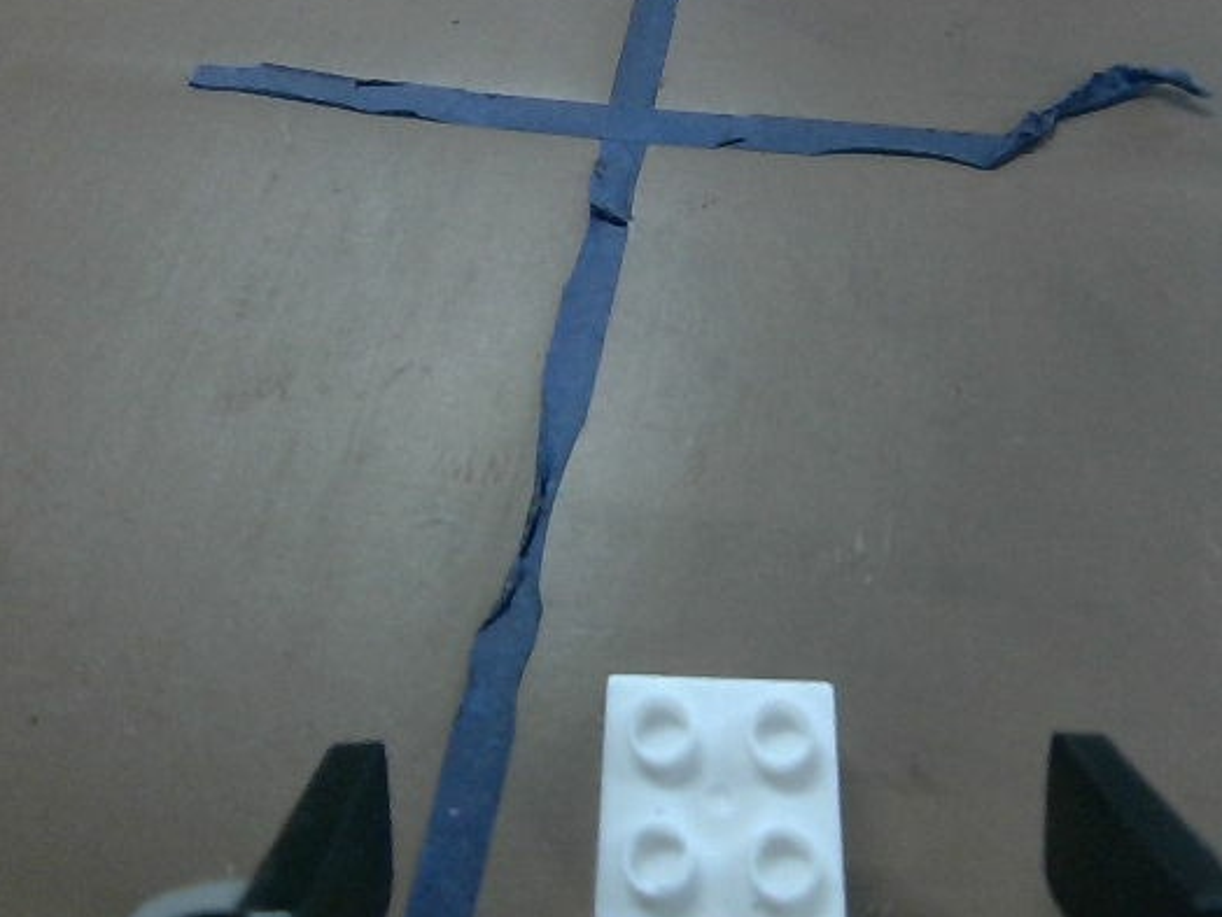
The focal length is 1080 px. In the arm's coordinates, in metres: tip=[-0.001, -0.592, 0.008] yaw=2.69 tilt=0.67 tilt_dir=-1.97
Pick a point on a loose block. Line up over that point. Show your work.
Loose block: at (721, 808)
Where the gripper would land: (714, 773)
Gap right in the image ≈ 0.000 m
Gap up in the image ≈ -0.008 m
Image right, in the arm's axes = (cos(yaw), sin(yaw)) = (cos(2.69), sin(2.69)) = (-0.900, 0.436)
Image up, in the arm's axes = (-sin(yaw), cos(yaw)) = (-0.436, -0.900)
Move = gap right × image right + gap up × image up = 0.000 × (-0.900, 0.436) + (-0.008) × (-0.436, -0.900) = (0.003, 0.007) m
Goal = tip + move = (-0.001, -0.592) + (0.003, 0.007) = (0.002, -0.585) m
Length of the move = √(0.003² + 0.007²) = 0.008 m
Lined up to begin with (within 0.02 m)? 0.008 < 0.02, so yes
